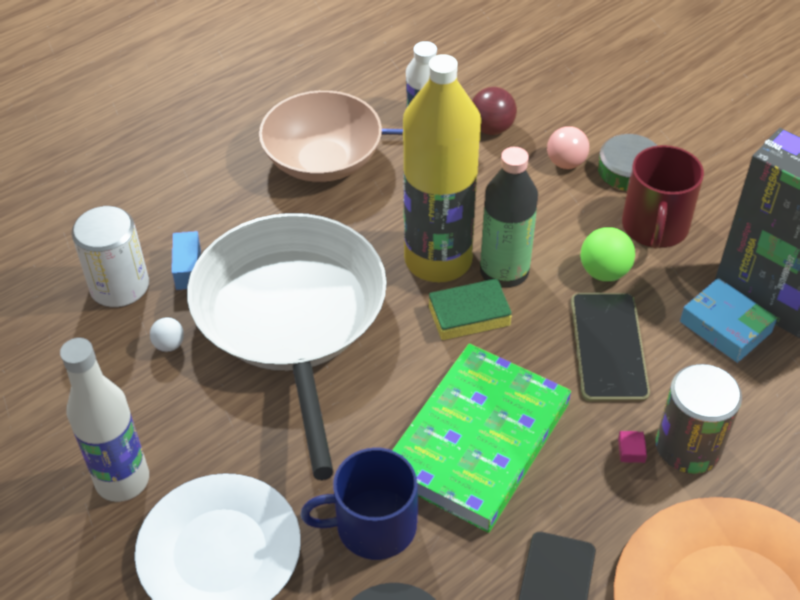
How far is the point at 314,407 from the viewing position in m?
1.285

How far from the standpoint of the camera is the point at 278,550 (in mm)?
1226

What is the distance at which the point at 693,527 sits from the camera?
123.9 centimetres

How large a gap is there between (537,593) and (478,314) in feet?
1.176

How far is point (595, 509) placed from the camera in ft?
4.154

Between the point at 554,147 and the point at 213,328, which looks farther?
the point at 554,147

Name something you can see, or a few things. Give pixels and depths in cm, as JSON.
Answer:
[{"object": "bowl", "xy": [320, 135], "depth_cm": 165.0}, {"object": "box", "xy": [728, 320], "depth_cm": 139.8}]

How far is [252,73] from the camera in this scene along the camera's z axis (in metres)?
1.748

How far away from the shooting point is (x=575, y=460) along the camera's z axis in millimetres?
1306

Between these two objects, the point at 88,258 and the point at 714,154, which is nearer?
the point at 88,258

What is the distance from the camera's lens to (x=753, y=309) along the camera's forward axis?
1.409m

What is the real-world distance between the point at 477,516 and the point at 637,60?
83.3 centimetres

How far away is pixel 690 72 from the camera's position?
174.2 centimetres

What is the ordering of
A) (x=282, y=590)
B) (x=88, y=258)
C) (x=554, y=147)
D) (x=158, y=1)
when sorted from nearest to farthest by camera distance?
(x=282, y=590) < (x=88, y=258) < (x=554, y=147) < (x=158, y=1)

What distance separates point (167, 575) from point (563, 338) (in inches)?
21.32

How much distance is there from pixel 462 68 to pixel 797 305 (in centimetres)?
63.4

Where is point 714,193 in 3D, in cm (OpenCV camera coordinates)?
(42.4, -14.4, 157.7)

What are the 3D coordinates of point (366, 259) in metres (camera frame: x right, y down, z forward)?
(-0.042, -0.051, 1.462)
